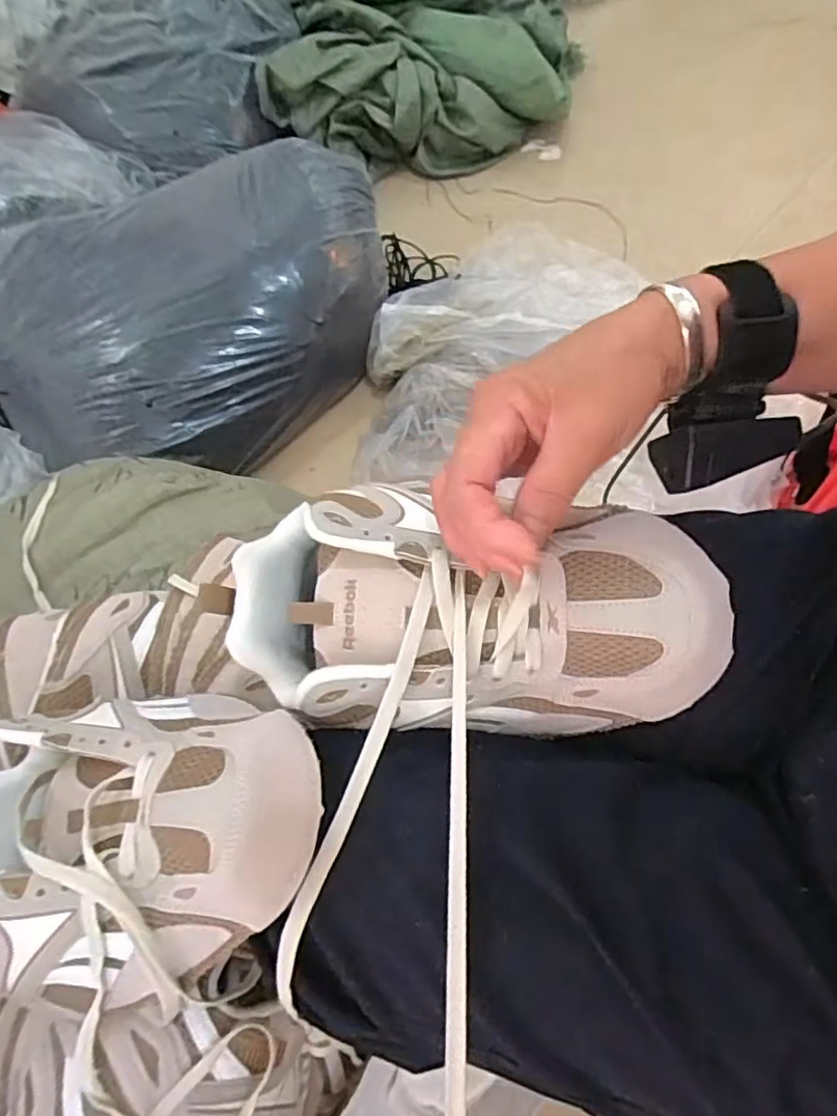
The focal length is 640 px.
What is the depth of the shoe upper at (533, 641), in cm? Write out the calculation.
Opposite edges: (232, 600), (732, 624)
Actual span: about 25.2 cm
Span in the image = sqrt((732 - 232)^2 + (624 - 600)^2) = 501 px
Depth = focal length * actual span / span in the image = 640 * 25.2 / 501 = 32.2 cm
